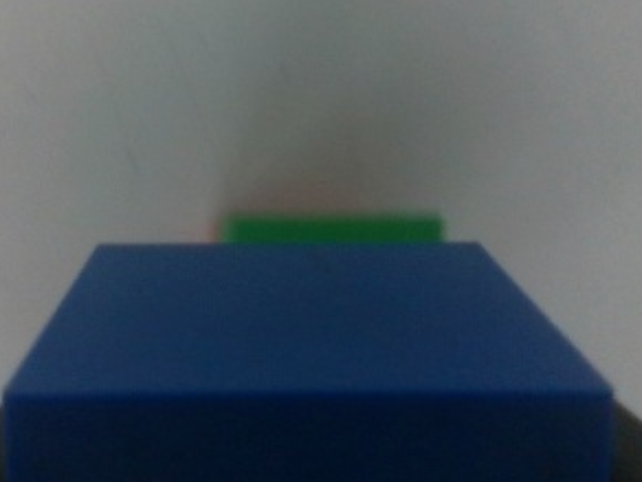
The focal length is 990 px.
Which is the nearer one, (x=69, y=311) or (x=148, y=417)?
(x=148, y=417)

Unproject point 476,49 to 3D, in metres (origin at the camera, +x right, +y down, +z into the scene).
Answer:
(0.050, -0.062, 0.320)

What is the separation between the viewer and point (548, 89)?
1.055 ft

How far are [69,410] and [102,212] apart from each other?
208 millimetres

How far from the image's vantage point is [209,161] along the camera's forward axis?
12.28 inches

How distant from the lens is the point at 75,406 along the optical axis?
0.318 feet

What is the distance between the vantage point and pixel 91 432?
9.8 centimetres

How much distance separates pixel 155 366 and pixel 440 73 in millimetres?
231

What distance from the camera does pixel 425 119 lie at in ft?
1.044

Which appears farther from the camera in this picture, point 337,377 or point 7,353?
point 7,353

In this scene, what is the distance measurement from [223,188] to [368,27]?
0.069 meters

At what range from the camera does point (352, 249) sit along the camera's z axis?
0.533 ft

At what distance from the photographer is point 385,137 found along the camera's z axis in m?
0.317

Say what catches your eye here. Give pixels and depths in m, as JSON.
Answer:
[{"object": "blue cube", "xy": [306, 414], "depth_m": 0.099}]

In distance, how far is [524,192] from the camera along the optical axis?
321mm

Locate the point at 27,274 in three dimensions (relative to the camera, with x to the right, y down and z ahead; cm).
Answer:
(-9.1, 1.0, 30.7)

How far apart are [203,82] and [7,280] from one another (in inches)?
3.42

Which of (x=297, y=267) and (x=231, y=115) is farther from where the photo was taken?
(x=231, y=115)
